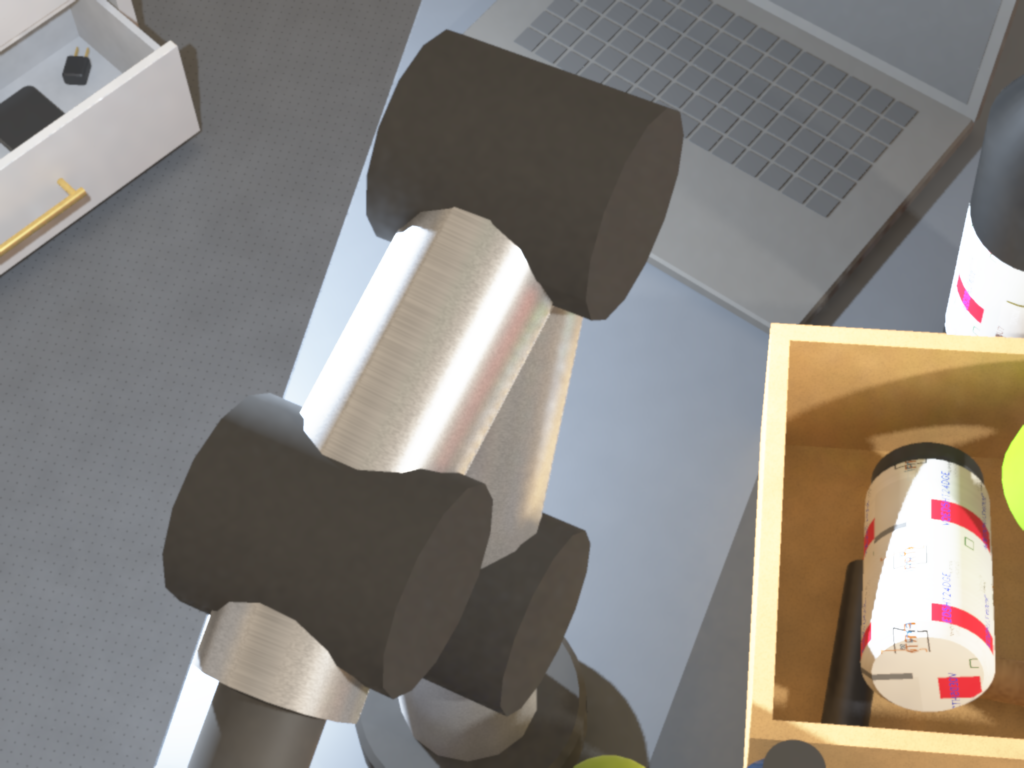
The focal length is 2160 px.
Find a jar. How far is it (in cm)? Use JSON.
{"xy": [927, 579], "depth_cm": 117.4}
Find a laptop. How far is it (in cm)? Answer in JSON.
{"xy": [779, 122], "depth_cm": 147.4}
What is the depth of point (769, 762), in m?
1.027
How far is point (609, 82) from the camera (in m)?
1.500
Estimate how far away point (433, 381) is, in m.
0.932
